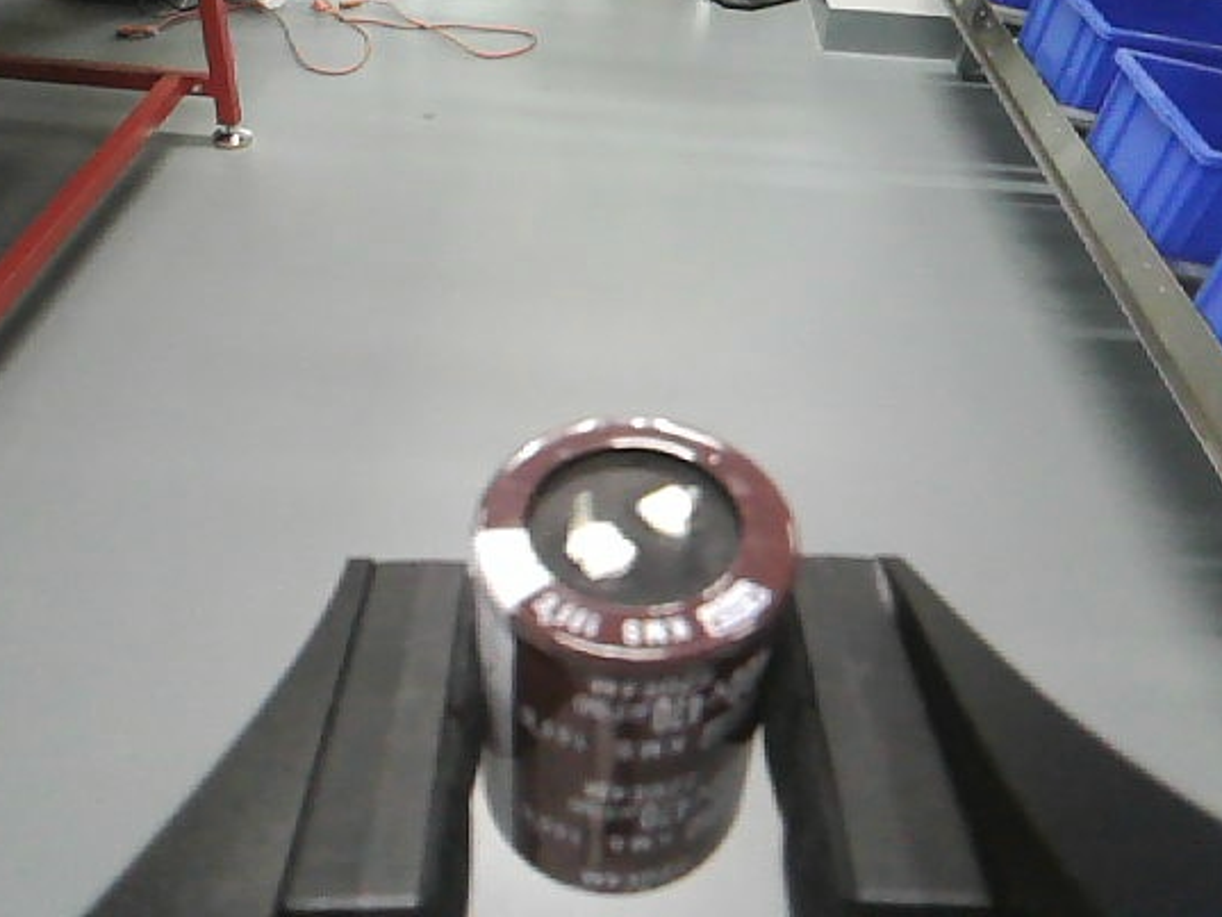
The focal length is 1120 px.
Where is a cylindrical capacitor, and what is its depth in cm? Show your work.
Position in the image: (636, 542)
Edge pixels: (479, 618), (757, 687)
Apparent size = √((757 - 479)² + (687 - 618)²) = 286 px
Actual size ≈ 2.8 cm
Depth = focal length × actual size / apparent size = 1120 × 2.8 / 286 = 11.0 cm
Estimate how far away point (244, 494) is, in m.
1.56
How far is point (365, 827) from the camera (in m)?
0.09
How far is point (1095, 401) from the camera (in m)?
1.80
